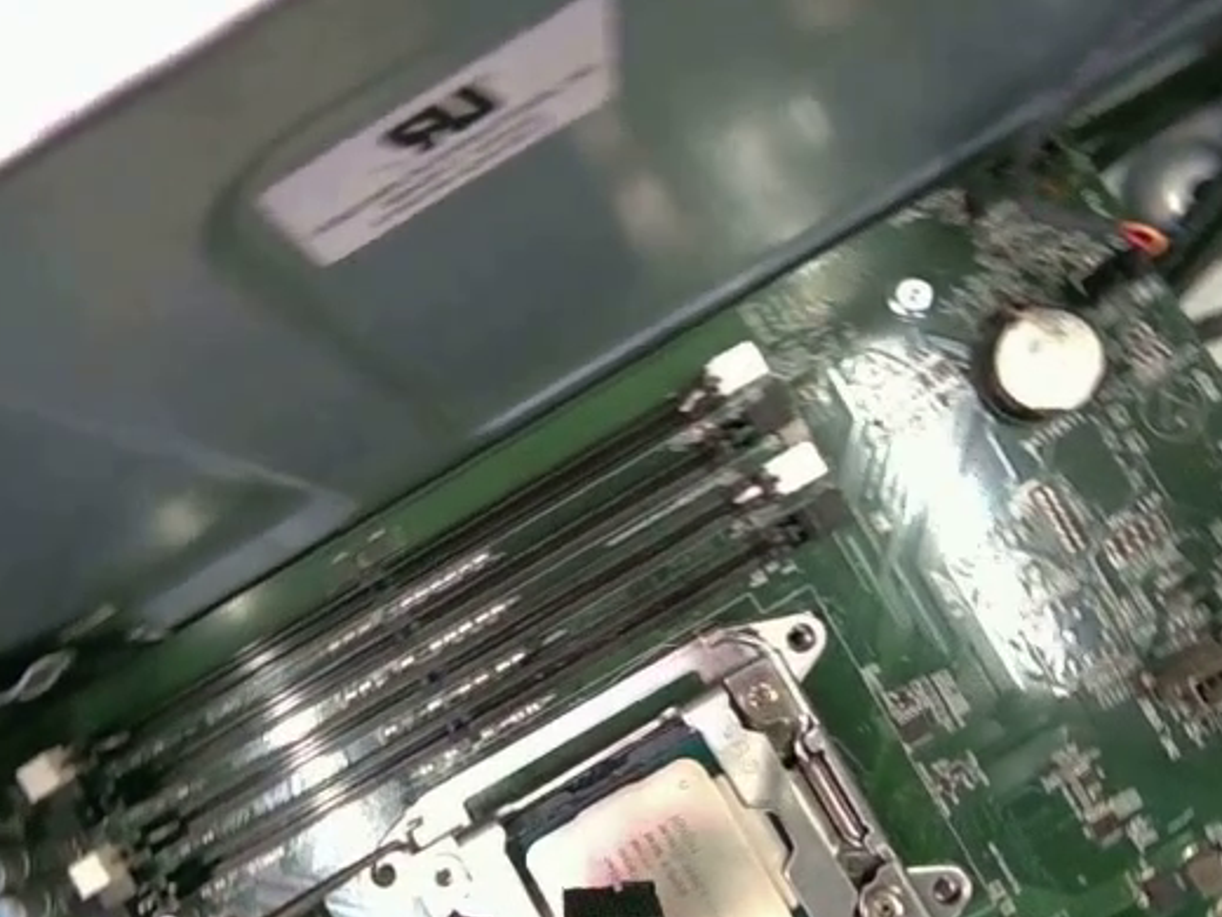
How wide do my fingers need to spread to hold the round silver coin battery at (1046, 351)?
a. 2.1 cm b. 0.3 cm c. 1.1 cm d. 0.6 cm
Answer: a.
What's the 3D distance the cpu cover at (828, 795) to the round silver coin battery at (1046, 351)?
a. 4.6 cm b. 9.3 cm c. 2.3 cm d. 18.8 cm
Answer: b.
How far does the cpu cover at (828, 795) lie from the point of view of this shot?
a. 155.9 cm b. 17.4 cm c. 36.2 cm d. 75.1 cm
Answer: b.
